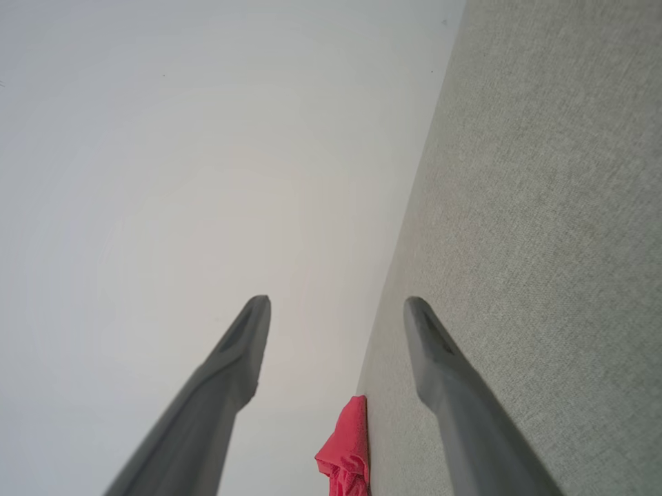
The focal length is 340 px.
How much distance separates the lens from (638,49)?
124mm

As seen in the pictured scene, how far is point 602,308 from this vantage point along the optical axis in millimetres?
135

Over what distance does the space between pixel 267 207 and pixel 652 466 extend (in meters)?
0.584

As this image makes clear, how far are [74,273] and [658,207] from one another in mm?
823

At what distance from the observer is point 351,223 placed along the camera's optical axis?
0.656m

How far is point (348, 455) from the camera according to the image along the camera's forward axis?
45.3cm

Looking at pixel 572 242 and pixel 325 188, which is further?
pixel 325 188

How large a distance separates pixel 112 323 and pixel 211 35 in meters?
0.602

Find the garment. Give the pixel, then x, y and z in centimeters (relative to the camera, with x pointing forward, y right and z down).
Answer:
(349, 447), at (46.1, 2.5, 27.2)

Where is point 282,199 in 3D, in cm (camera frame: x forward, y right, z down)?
(62.2, -8.8, -8.8)

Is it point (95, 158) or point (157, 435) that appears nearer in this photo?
point (157, 435)

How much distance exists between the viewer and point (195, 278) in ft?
2.234

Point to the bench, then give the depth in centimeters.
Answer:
[584,240], 14.4 centimeters

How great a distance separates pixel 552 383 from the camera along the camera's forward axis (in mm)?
158

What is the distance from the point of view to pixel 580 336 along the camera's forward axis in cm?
14.4

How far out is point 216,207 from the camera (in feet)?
2.032

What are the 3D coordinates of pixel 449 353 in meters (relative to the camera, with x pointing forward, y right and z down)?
(0.081, 0.028, 0.025)

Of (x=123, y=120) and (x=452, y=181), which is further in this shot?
(x=123, y=120)

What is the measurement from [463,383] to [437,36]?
0.562 metres
